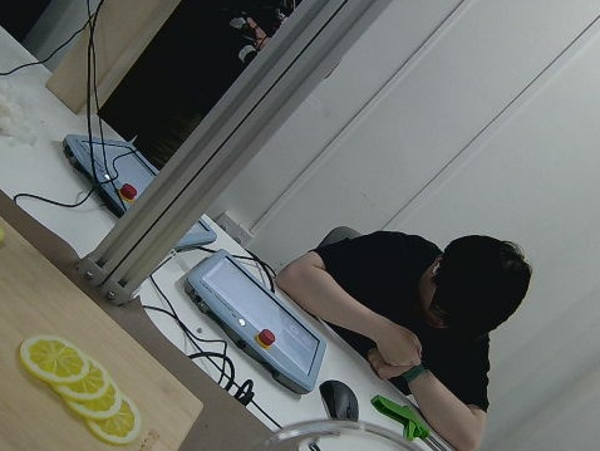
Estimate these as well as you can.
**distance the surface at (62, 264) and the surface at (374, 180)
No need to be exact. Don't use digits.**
two hundred centimetres

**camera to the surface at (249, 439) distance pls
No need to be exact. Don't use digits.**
sixty-three centimetres

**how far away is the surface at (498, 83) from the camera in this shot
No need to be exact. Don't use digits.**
two hundred thirty-seven centimetres

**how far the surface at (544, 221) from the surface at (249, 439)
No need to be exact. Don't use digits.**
two hundred fourteen centimetres

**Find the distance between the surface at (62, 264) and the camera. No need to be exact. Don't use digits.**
sixty-two centimetres

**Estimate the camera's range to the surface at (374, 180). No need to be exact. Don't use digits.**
two hundred fifty-two centimetres

